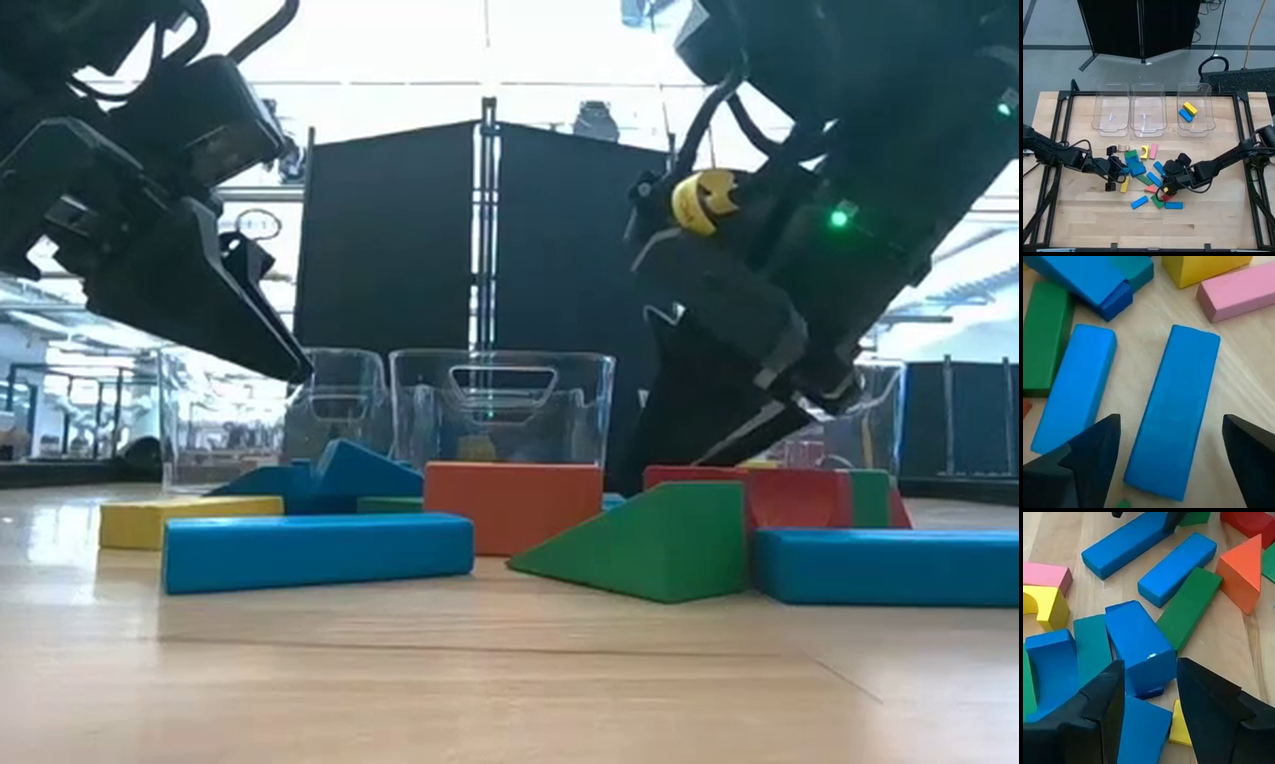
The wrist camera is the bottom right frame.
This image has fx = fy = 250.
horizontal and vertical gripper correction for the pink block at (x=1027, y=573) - 9 centimetres to the left, 3 centimetres up
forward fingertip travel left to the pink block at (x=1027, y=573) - 12 centimetres
